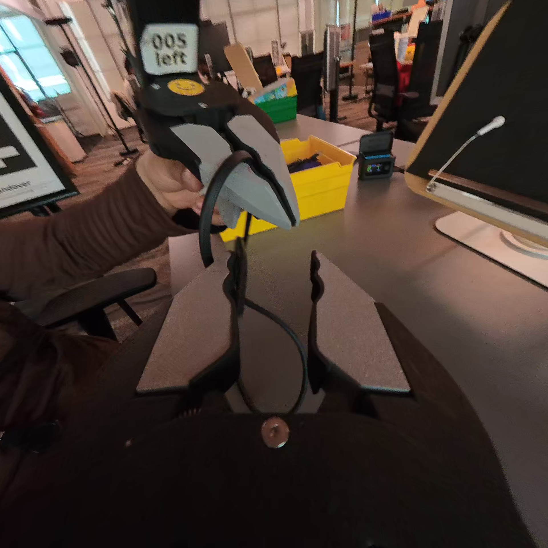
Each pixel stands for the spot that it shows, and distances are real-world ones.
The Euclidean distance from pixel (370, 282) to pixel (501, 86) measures 27.5 cm.
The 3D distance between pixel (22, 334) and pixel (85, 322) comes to 20.7 cm.
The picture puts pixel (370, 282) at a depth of 33.2 cm.
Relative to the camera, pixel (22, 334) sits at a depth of 32.4 cm.
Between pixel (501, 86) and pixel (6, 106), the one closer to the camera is pixel (501, 86).
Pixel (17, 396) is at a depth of 26.5 cm.
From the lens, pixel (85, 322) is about 51.7 cm away.
